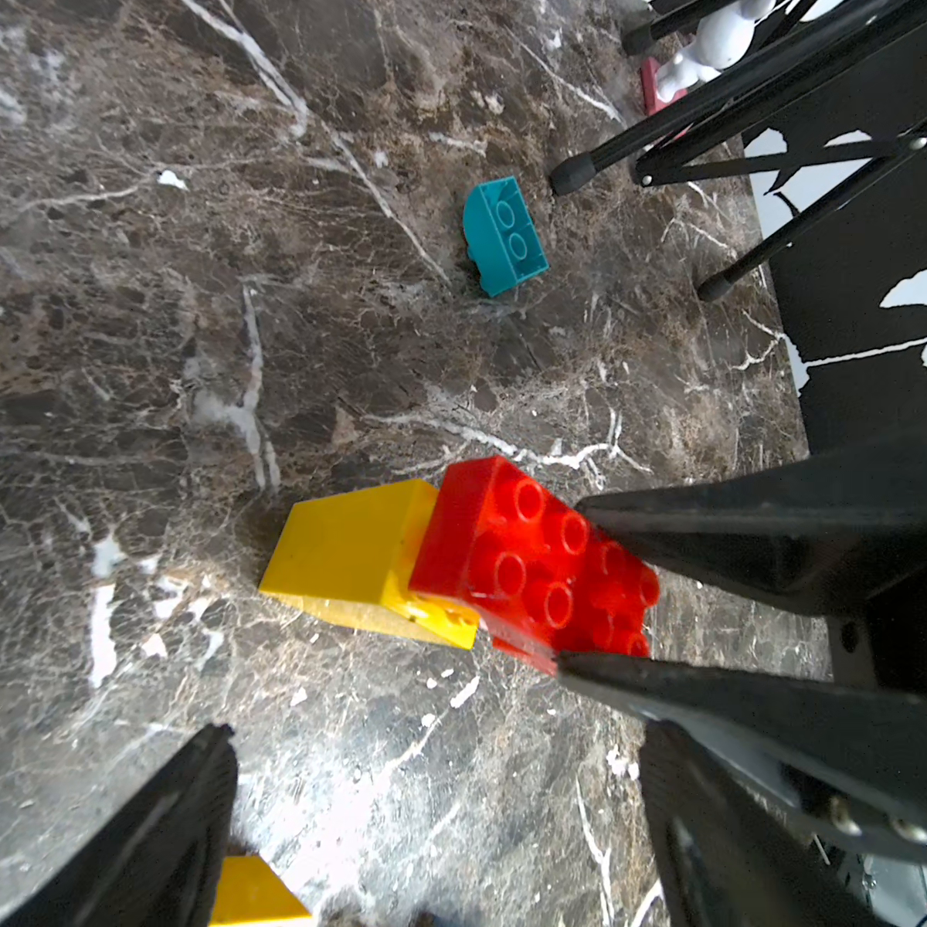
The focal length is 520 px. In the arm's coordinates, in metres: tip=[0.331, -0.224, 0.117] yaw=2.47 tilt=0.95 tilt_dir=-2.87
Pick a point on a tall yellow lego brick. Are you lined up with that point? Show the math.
Tall yellow lego brick: pixel (343, 561)
Going straight down, the gripper lands at: (237, 679)
Gap right in the image ≈ 0.007 m
Gap up in the image ≈ 0.033 m
Image right, in the arm's axes = (cos(yaw), sin(yaw)) = (cos(2.47), sin(2.47)) = (-0.783, 0.622)
Image up, in the arm's axes = (-sin(yaw), cos(yaw)) = (-0.622, -0.783)
Move = gap right × image right + gap up × image up = 0.007 × (-0.783, 0.622) + 0.033 × (-0.622, -0.783) = (-0.026, -0.021) m
Goal = tip + move = (0.331, -0.224) + (-0.026, -0.021) = (0.305, -0.245) m
Length of the move = √((-0.026)² + (-0.021)²) = 0.033 m
Lined up (within 0.02 m)? 0.033 ≥ 0.02, so no
